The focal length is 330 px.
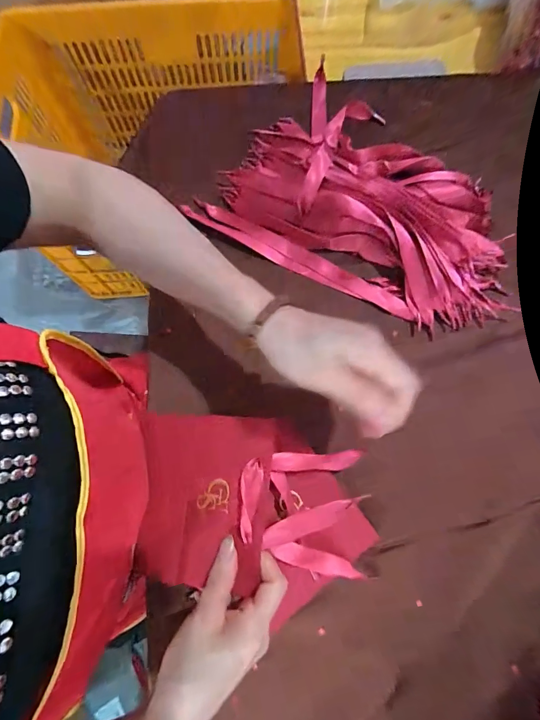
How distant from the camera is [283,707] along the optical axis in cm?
30.4

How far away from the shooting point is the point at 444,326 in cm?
37.7

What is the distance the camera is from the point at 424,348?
1.257ft

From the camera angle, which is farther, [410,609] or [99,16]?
[99,16]

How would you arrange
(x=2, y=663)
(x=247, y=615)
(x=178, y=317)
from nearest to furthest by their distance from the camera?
(x=2, y=663) < (x=247, y=615) < (x=178, y=317)

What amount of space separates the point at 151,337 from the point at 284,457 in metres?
0.192

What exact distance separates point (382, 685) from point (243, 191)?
0.515 metres

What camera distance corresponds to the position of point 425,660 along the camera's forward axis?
0.294 metres

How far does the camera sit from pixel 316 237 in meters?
0.394

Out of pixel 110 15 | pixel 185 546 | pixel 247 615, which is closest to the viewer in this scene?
pixel 247 615

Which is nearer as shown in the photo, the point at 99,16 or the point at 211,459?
the point at 211,459

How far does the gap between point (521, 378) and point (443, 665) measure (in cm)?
28.9

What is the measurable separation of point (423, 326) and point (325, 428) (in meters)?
0.161

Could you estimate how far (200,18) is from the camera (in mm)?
734

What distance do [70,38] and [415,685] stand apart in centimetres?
122.5

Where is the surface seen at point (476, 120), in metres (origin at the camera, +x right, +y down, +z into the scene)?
(0.296, -0.342, 0.477)

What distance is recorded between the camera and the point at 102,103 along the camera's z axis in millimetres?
894

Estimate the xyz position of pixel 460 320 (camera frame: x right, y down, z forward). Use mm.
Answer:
(213, -44, 372)

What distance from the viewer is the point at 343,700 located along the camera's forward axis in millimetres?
287

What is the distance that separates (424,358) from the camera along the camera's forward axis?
385 mm

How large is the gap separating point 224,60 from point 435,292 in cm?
85.4

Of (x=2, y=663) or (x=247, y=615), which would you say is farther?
(x=247, y=615)

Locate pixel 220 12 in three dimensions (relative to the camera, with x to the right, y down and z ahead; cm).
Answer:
(-10.6, -74.8, 71.8)
